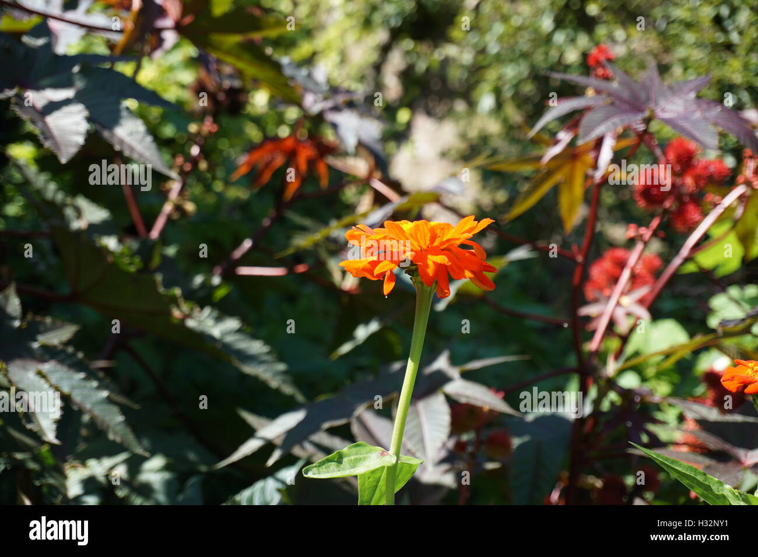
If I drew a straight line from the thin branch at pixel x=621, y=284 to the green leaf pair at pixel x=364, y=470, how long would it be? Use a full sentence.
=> Taking depth into account, the thin branch at pixel x=621, y=284 and the green leaf pair at pixel x=364, y=470 are 323 millimeters apart.
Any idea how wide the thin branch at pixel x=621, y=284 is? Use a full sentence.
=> Measured across, the thin branch at pixel x=621, y=284 comes to 7 millimeters.
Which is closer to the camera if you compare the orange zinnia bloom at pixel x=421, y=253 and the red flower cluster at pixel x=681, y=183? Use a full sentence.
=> Comparing the orange zinnia bloom at pixel x=421, y=253 and the red flower cluster at pixel x=681, y=183, the smaller distance from the camera belongs to the orange zinnia bloom.
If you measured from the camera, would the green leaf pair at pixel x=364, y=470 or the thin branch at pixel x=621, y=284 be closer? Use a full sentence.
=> Of the green leaf pair at pixel x=364, y=470 and the thin branch at pixel x=621, y=284, nearest the camera position is the green leaf pair.
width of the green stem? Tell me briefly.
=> For the green stem, the width is 5 millimeters.
